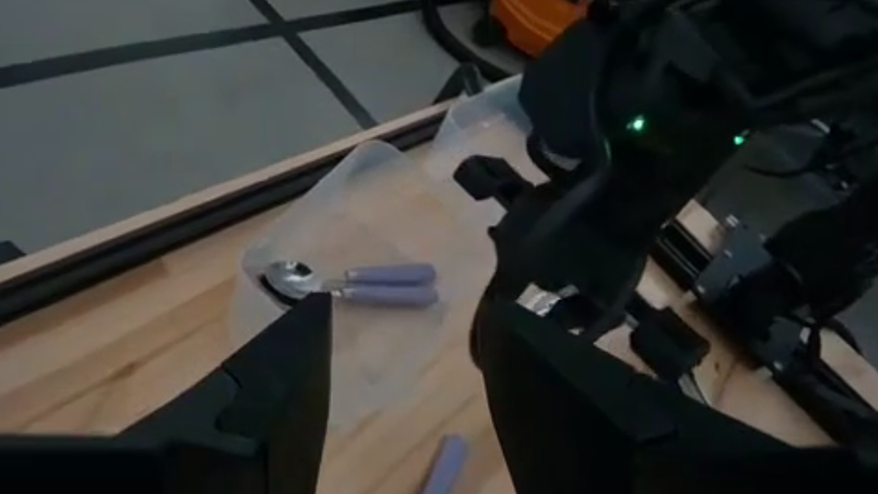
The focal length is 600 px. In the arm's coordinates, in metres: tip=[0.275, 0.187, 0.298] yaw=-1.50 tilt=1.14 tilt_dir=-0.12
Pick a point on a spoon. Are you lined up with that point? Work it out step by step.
Spoon: at (348, 278)
Going straight down, the gripper lands: below the image
Error right in the image ≈ 0.092 m
Error up in the image ≈ 0.239 m
Image right, in the arm's axes = (cos(yaw), sin(yaw)) = (cos(-1.50), sin(-1.50)) = (0.071, -0.997)
Image up, in the arm's axes = (-sin(yaw), cos(yaw)) = (0.997, 0.071)
Move = error right × image right + error up × image up = 0.092 × (0.071, -0.997) + 0.239 × (0.997, 0.071) = (0.245, -0.075) m
Goal = tip + move = (0.275, 0.187) + (0.245, -0.075) = (0.520, 0.112) m
Length of the move = √(0.245² + (-0.075)²) = 0.256 m
Lined up (within 0.02 m)? 0.256 ≥ 0.02, so no
